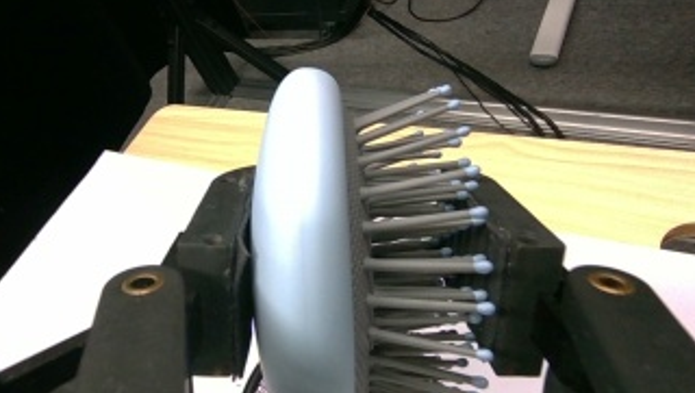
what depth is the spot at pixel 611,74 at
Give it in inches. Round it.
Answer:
48
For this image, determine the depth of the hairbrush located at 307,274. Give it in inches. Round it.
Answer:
3
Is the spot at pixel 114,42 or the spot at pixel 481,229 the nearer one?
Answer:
spot at pixel 481,229
